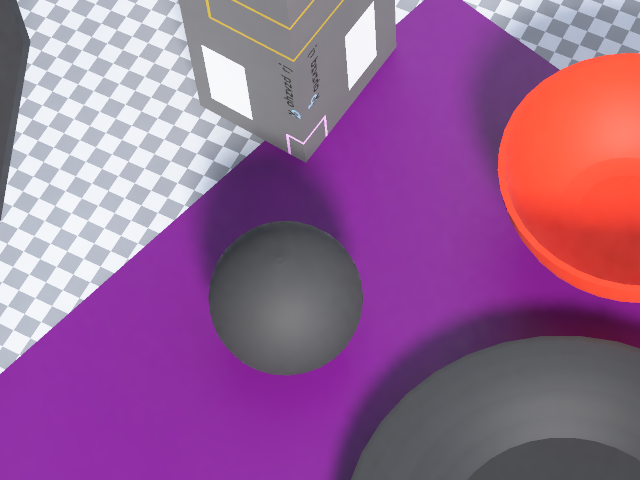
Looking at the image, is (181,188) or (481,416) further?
(181,188)

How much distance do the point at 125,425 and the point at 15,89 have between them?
0.509ft

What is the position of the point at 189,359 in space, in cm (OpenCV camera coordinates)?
(-5.8, 5.3, 77.7)

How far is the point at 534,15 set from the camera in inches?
33.86

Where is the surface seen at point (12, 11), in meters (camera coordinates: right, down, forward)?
(-0.126, -0.094, 0.714)

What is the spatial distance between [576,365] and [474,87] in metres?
0.162

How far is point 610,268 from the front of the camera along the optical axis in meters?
0.782

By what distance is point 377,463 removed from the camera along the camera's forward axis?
727 millimetres

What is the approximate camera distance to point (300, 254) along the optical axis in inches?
28.52

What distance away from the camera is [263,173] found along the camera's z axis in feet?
2.700

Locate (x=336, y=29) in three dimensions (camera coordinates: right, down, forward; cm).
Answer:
(0.7, -9.4, 77.7)

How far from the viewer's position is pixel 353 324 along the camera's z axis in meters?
0.739

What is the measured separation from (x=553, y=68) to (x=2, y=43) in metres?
0.281

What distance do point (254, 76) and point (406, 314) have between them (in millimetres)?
127

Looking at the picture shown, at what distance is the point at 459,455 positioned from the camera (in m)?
0.738

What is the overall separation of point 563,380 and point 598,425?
0.024 m

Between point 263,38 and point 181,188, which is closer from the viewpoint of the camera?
point 263,38

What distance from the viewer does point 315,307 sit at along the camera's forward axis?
2.364 feet

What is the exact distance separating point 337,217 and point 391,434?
12.2 centimetres

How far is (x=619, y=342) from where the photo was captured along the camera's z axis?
2.448ft
